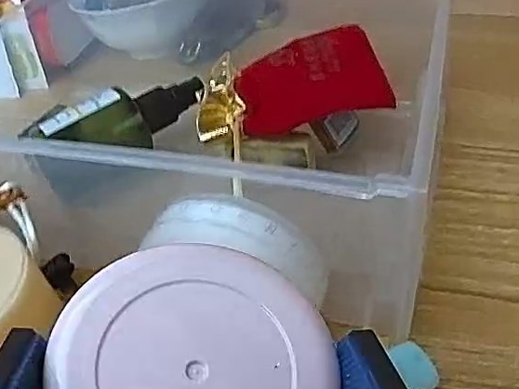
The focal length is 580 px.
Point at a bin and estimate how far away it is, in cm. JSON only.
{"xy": [383, 233], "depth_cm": 15.8}
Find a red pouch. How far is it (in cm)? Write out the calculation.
Location: (312, 78)
Edges: (241, 97), (379, 64)
Apparent span = √((379 - 241)² + (97 - 64)²) = 142 px
Physical span ≈ 6.4 cm
Depth = focal length × physical span / apparent span = 580 × 6.4 / 142 = 26.1 cm
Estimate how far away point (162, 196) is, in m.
0.191
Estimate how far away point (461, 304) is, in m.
0.200
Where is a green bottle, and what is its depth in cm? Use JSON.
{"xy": [124, 116], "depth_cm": 27.4}
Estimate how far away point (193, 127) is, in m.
0.323
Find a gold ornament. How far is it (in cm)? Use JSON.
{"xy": [217, 112], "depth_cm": 25.6}
